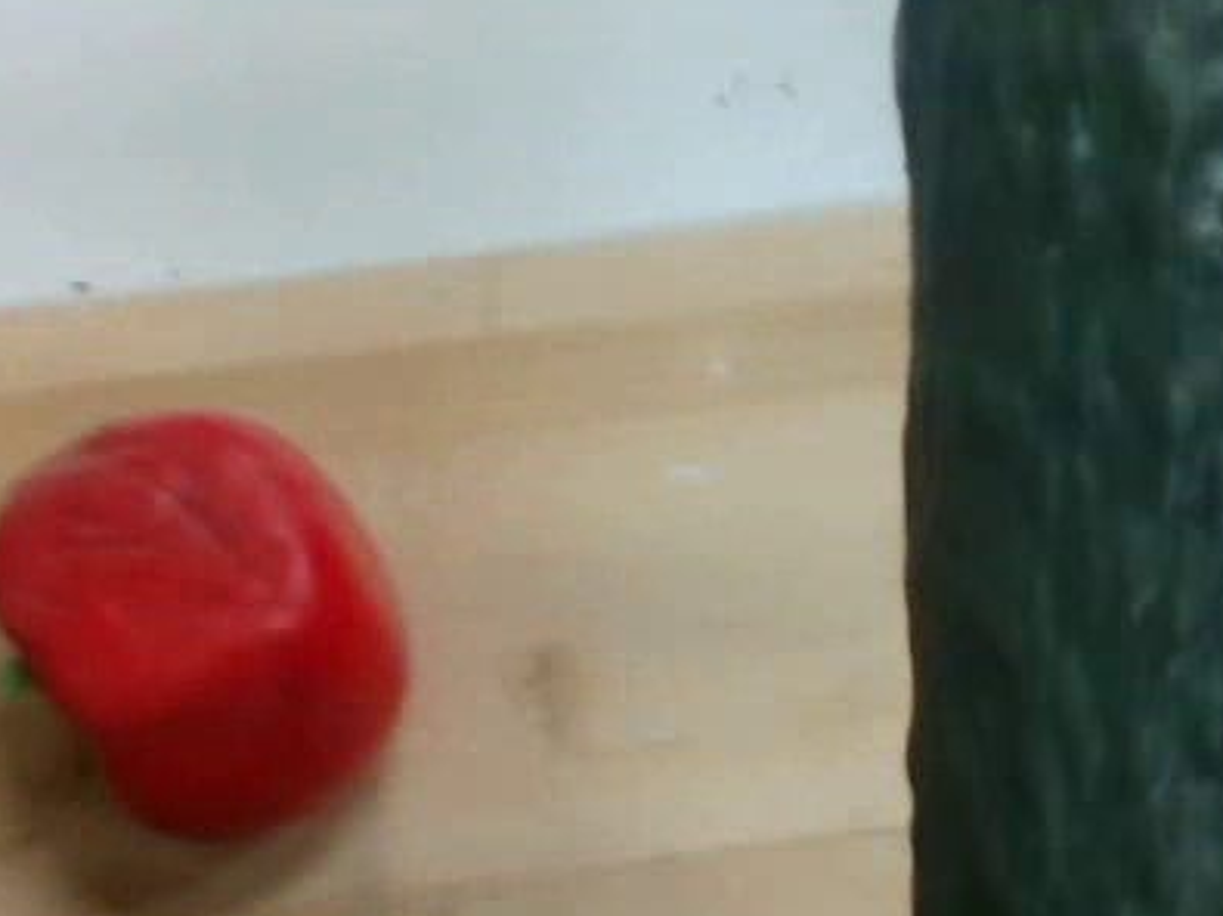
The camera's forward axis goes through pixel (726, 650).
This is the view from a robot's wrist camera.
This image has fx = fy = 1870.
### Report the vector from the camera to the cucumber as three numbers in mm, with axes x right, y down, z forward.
(26, -4, 118)

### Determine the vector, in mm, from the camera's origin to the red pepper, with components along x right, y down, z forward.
(-92, -5, 329)

